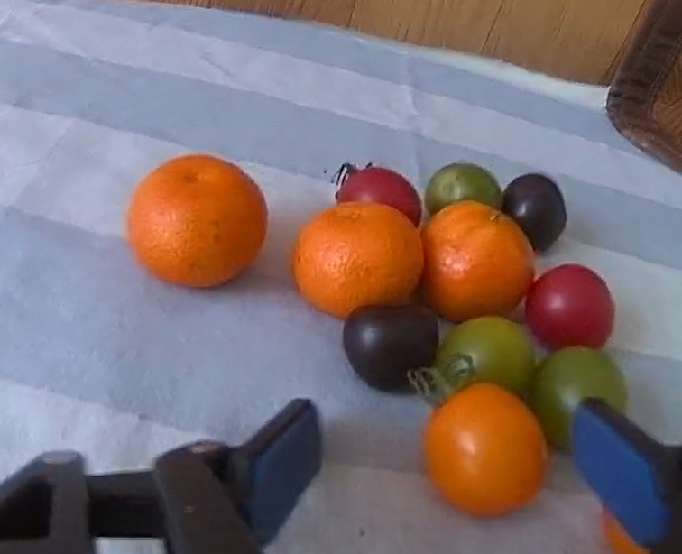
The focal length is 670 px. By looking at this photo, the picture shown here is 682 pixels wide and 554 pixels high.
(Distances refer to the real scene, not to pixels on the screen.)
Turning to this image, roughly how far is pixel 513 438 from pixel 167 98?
20.6 cm

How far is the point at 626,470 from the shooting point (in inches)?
4.17

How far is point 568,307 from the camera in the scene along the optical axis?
0.20m

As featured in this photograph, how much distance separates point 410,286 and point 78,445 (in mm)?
101

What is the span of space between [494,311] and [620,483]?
9.6 centimetres

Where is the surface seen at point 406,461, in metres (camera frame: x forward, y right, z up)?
(0.169, 0.016, -0.048)

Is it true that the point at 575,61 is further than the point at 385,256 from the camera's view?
Yes

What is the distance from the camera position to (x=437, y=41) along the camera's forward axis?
0.41 metres

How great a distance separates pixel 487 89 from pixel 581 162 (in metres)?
0.08

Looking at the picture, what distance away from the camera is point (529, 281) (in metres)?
0.20

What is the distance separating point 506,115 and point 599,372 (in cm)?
22.2

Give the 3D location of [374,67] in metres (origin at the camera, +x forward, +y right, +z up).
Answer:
(0.366, 0.017, 0.118)

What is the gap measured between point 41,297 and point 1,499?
106mm

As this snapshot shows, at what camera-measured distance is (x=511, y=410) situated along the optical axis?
0.502 ft

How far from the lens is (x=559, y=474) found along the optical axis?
0.571ft

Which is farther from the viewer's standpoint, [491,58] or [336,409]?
[491,58]

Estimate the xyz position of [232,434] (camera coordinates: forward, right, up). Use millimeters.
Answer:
(164, -28, -39)

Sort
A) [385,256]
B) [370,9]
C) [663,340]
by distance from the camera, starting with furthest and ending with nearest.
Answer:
[370,9] → [663,340] → [385,256]

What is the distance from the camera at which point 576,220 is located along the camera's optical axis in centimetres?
28.0

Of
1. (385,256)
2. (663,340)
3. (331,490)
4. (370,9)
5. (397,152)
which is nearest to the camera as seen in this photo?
(331,490)

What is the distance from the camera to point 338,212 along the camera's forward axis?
19.5cm

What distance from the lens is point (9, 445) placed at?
0.14 meters

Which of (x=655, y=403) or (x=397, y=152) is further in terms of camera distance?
(x=397, y=152)
